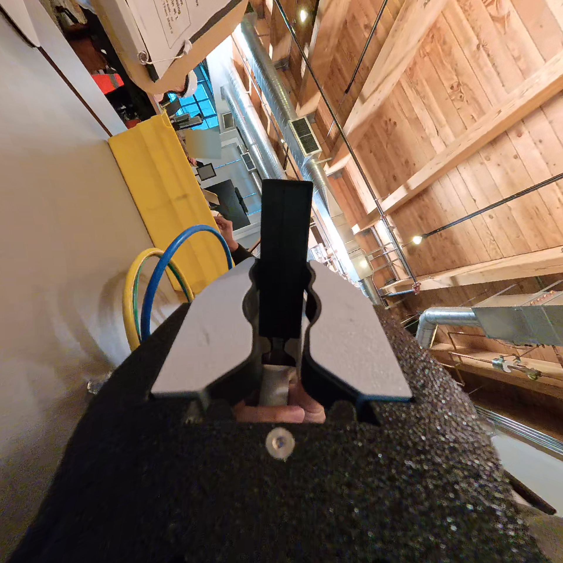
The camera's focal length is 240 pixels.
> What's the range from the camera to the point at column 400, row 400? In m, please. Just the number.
0.061
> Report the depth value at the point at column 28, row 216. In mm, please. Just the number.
144
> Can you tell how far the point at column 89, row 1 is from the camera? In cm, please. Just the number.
24.6
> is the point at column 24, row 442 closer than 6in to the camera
yes
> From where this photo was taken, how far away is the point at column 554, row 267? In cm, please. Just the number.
186.4
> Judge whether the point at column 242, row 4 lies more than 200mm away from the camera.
yes
